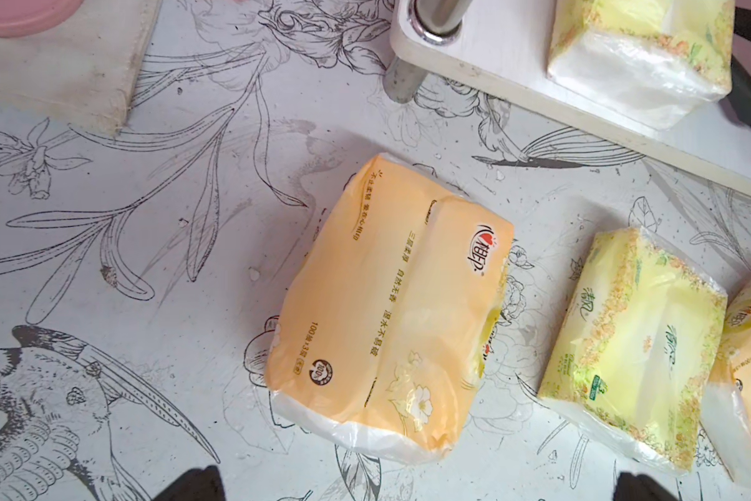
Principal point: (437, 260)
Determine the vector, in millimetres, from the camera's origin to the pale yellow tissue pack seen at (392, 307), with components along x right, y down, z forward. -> (-14, 23, 207)
